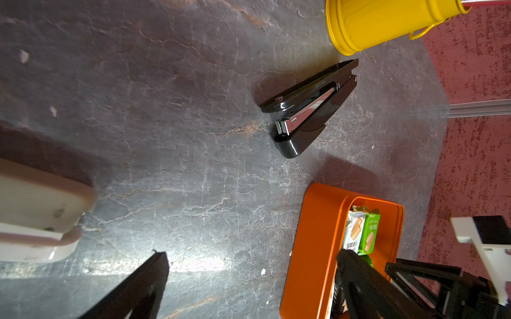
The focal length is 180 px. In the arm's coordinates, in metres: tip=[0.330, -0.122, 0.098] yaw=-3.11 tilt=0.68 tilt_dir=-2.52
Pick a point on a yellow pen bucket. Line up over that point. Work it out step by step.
Yellow pen bucket: pixel (373, 22)
Going straight down, the gripper lands at: (201, 207)
Error right in the picture ≈ 0.185 m
Error up in the picture ≈ 0.180 m
Picture right, in the arm's axes = (cos(yaw), sin(yaw)) = (cos(-3.11), sin(-3.11)) = (-1.000, -0.032)
Picture up, in the arm's axes = (-sin(yaw), cos(yaw)) = (0.032, -1.000)
Move = error right × picture right + error up × picture up = 0.185 × (-1.000, -0.032) + 0.180 × (0.032, -1.000) = (-0.179, -0.186) m
New position = tip + move = (0.330, -0.122) + (-0.179, -0.186) = (0.151, -0.308) m
Distance to move = √((-0.179)² + (-0.186)²) = 0.258 m
Lined up before the move (within 0.02 m)? 0.258 ≥ 0.02, so no
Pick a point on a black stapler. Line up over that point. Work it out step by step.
Black stapler: pixel (307, 110)
Going straight down, the gripper lands at: (201, 207)
Error right in the picture ≈ 0.115 m
Error up in the picture ≈ 0.087 m
Picture right, in the arm's axes = (cos(yaw), sin(yaw)) = (cos(-3.11), sin(-3.11)) = (-1.000, -0.032)
Picture up, in the arm's axes = (-sin(yaw), cos(yaw)) = (0.032, -1.000)
Move = error right × picture right + error up × picture up = 0.115 × (-1.000, -0.032) + 0.087 × (0.032, -1.000) = (-0.112, -0.091) m
New position = tip + move = (0.330, -0.122) + (-0.112, -0.091) = (0.218, -0.213) m
Distance to move = √((-0.112)² + (-0.091)²) = 0.144 m
Lined up before the move (within 0.02 m)? 0.144 ≥ 0.02, so no
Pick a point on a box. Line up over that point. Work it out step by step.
Box: pixel (318, 234)
Going straight down, the gripper lands at: (201, 207)
Error right in the picture ≈ 0.131 m
Error up in the picture ≈ -0.051 m
Picture right, in the arm's axes = (cos(yaw), sin(yaw)) = (cos(-3.11), sin(-3.11)) = (-1.000, -0.032)
Picture up, in the arm's axes = (-sin(yaw), cos(yaw)) = (0.032, -1.000)
Move = error right × picture right + error up × picture up = 0.131 × (-1.000, -0.032) + (-0.051) × (0.032, -1.000) = (-0.133, 0.047) m
New position = tip + move = (0.330, -0.122) + (-0.133, 0.047) = (0.197, -0.075) m
Distance to move = √((-0.133)² + 0.047²) = 0.141 m
Lined up before the move (within 0.02 m)? 0.141 ≥ 0.02, so no
